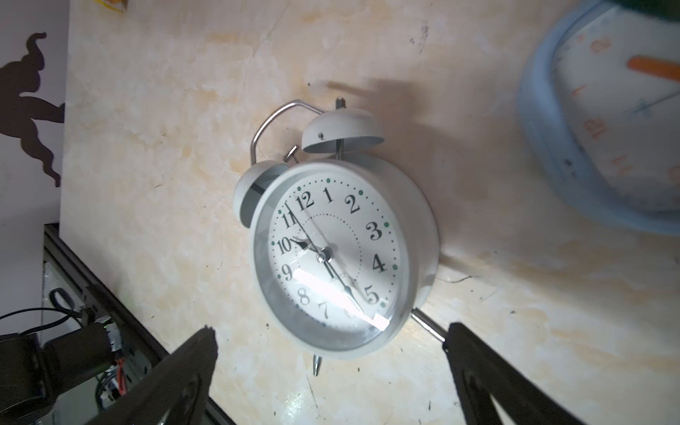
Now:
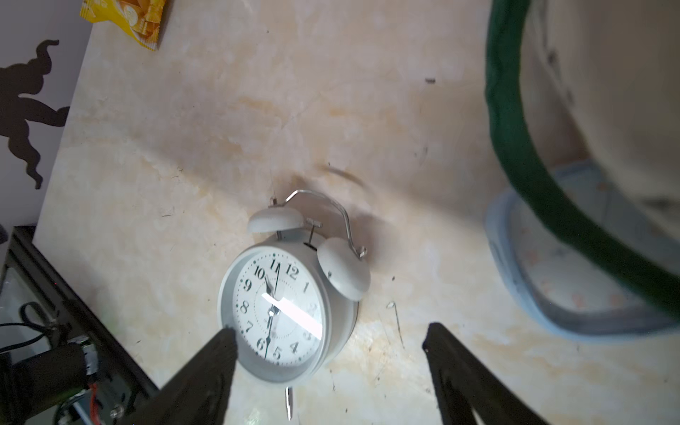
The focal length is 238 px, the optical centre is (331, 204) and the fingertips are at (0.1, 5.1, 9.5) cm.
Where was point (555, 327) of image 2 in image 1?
[642, 223]
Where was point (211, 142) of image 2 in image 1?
[187, 96]
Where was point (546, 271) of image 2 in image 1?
[620, 142]
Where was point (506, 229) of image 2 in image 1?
[553, 89]
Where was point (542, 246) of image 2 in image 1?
[610, 105]
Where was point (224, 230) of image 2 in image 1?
[211, 189]
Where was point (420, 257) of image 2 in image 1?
[431, 174]
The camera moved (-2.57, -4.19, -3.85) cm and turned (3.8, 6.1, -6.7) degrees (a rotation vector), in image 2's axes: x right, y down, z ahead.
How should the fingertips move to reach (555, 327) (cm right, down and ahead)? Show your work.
Match in image 1: (642, 223)
Lens distortion: small, but non-square pixels can throw off triangulation
Depth ≈ 13.5 cm
Right of the camera ≈ 12.7 cm
Down from the camera ≈ 6.5 cm
From the fingertips = (right, down, depth) - fingertips = (12.7, 6.5, 13.5) - (0.1, 5.1, 9.5) = (12.6, 1.4, 4.0) cm
Is that point where the fingertips would close? no
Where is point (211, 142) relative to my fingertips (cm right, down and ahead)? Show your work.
Match in image 1: (187, 96)
Lens distortion: small
With the camera's turn undone = (187, 96) rotated by (-3.8, -6.1, 6.7) degrees = (169, 90)
Parallax in y = 90 - 142 = -52 px
Pixels from centre = 90 - 204 = -114 px
Depth = (focal length · move down - pixels from centre · move ahead) / parallax = (238 · (-4.19) - (-114) · (-3.85)) / (-52) = (-997.22 - 438.9) / (-52) = -1436.12 / (-52) = 27.6 cm
Right of the camera ≈ -13.8 cm
Down from the camera ≈ -6.7 cm
From the fingertips = (right, down, depth) - fingertips = (-13.8, -6.7, 27.6) - (0.1, 5.1, 9.5) = (-13.9, -11.8, 18.1) cm
Is that point where the fingertips would close? no
